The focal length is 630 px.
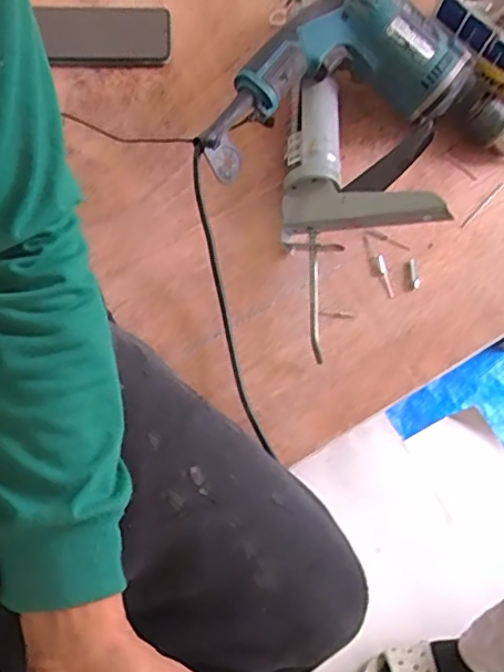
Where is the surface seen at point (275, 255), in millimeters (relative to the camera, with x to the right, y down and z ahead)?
(20, -75, 596)

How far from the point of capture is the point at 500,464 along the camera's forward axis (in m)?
1.240

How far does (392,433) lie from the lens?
125.3 cm

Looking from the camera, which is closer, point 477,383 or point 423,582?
point 423,582

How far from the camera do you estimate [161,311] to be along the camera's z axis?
1.884ft

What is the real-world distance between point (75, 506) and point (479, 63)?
1.766 feet

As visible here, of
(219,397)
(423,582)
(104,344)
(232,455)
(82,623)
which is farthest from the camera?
(423,582)

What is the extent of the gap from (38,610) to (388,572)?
928mm

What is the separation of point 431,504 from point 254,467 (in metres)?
0.861

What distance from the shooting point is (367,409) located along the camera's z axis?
56.2cm

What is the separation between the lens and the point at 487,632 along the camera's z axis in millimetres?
1041

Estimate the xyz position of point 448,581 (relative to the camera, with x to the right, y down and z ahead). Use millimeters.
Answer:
(348, 442, 1161)

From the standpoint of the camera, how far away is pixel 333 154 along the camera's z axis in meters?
0.590

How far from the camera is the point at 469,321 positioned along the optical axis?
23.39 inches

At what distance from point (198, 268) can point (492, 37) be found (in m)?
0.336

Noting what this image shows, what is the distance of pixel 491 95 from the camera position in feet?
2.072

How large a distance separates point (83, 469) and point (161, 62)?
469 millimetres

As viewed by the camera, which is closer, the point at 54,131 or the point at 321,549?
the point at 54,131

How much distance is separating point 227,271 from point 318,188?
110 millimetres

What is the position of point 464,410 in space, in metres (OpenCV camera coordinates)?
(0.405, 0.144, 1.257)

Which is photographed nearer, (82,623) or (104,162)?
(82,623)

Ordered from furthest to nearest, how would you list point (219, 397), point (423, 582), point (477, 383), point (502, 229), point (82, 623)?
point (477, 383) → point (423, 582) → point (502, 229) → point (219, 397) → point (82, 623)

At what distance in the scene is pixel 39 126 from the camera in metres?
0.328
